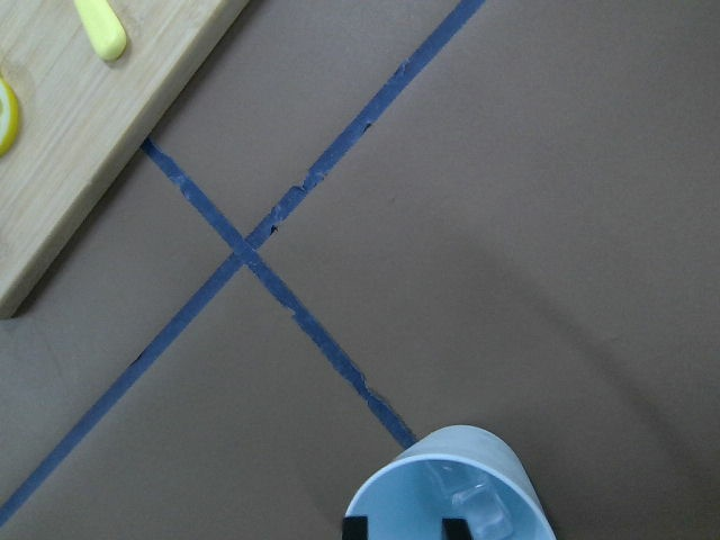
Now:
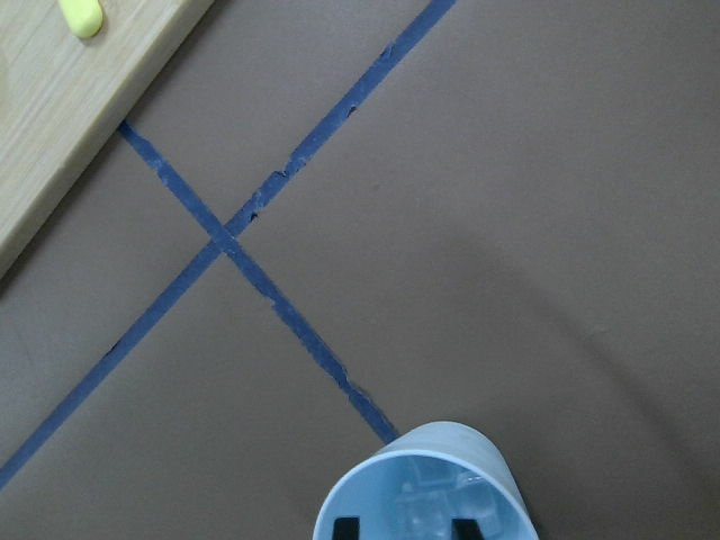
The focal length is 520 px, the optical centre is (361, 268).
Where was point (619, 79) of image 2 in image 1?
[626, 94]
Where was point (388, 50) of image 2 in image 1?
[402, 68]
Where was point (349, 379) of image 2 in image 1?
[367, 386]
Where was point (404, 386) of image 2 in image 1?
[421, 392]
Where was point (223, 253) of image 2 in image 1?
[244, 265]
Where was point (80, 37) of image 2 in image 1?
[105, 60]
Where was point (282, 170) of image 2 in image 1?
[301, 185]
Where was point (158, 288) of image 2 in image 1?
[182, 299]
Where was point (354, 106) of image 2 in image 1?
[370, 122]
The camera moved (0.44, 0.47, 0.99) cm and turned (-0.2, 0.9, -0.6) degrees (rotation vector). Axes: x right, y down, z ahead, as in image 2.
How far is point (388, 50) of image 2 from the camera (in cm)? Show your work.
Same point in image 1: (402, 68)
Lens distortion: small
Without the rotation = (402, 68) rotated by (0.2, -0.9, 0.6) degrees = (396, 67)
Shift in y = 67 - 50 = 17 px
Pixels from centre = 67 - 268 = -201 px
Depth = (focal length * move down - pixels from centre * move ahead) / shift = (520 * 0.47 - (-201) * 0.99) / 17 = (244.4 - (-198.99)) / 17 = 443.39 / 17 = 26.1 cm
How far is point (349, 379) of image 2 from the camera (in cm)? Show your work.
Same point in image 1: (367, 386)
Lens distortion: small
Without the rotation = (367, 386) rotated by (0.2, -0.9, 0.6) degrees = (358, 384)
Shift in x = 358 - 349 = 9 px, too small to triangulate
Depth by eye ≈ 26.3 cm
